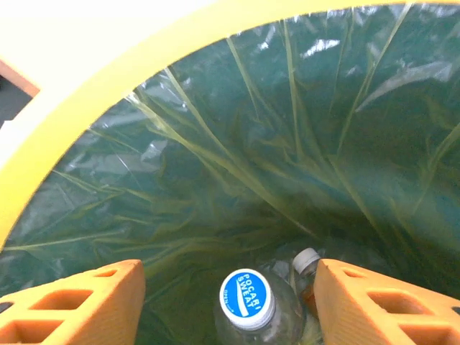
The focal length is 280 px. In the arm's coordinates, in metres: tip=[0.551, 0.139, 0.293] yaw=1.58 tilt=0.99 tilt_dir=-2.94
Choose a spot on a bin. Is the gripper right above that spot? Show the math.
Bin: pixel (291, 121)
Spot straight below the gripper: (267, 293)
Error right in the image ~ 0.025 m
Error up in the image ~ 0.087 m
Image right, in the arm's axes = (cos(yaw), sin(yaw)) = (cos(1.58), sin(1.58)) = (-0.009, 1.000)
Image up, in the arm's axes = (-sin(yaw), cos(yaw)) = (-1.000, -0.009)
Move = error right * image right + error up * image up = 0.025 * (-0.009, 1.000) + 0.087 * (-1.000, -0.009) = (-0.087, 0.024) m
New position = tip + move = (0.551, 0.139) + (-0.087, 0.024) = (0.464, 0.163) m
Length of the move = sqrt((-0.087)**2 + 0.024**2) = 0.090 m
Lined up (within 0.02 m)? 0.090 >= 0.02, so no
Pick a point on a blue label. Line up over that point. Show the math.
Blue label: pixel (245, 291)
Spot straight below the gripper: (267, 293)
Error right in the image ~ -0.012 m
Error up in the image ~ 0.001 m
Image right, in the arm's axes = (cos(yaw), sin(yaw)) = (cos(1.58), sin(1.58)) = (-0.009, 1.000)
Image up, in the arm's axes = (-sin(yaw), cos(yaw)) = (-1.000, -0.009)
Move = error right * image right + error up * image up = -0.012 * (-0.009, 1.000) + 0.001 * (-1.000, -0.009) = (-0.001, -0.012) m
New position = tip + move = (0.551, 0.139) + (-0.001, -0.012) = (0.550, 0.127) m
Length of the move = sqrt((-0.001)**2 + (-0.012)**2) = 0.012 m
Lined up before moving (within 0.02 m)? 0.012 < 0.02, so yes
